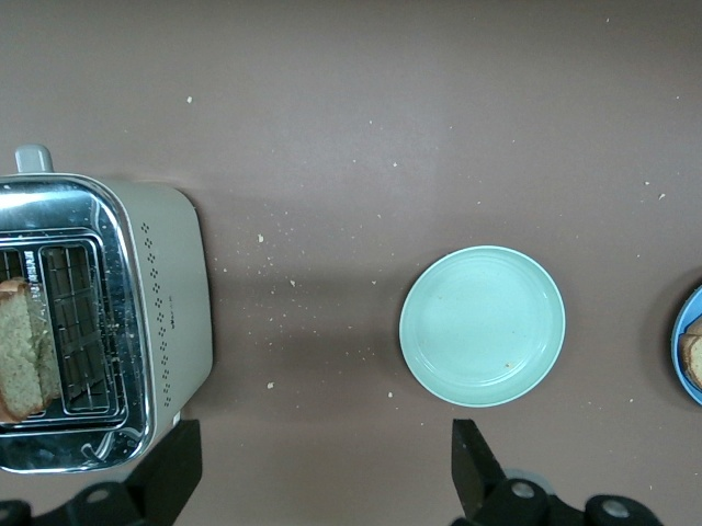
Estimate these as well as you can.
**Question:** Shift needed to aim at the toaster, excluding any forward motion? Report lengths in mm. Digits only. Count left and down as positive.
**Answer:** (191, -1)

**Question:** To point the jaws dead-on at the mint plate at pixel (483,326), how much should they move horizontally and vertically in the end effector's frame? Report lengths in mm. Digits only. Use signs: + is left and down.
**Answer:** (-168, 41)

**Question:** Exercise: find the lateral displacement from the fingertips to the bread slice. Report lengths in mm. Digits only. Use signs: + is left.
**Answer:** 246

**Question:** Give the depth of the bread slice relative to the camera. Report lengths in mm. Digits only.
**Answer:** 325

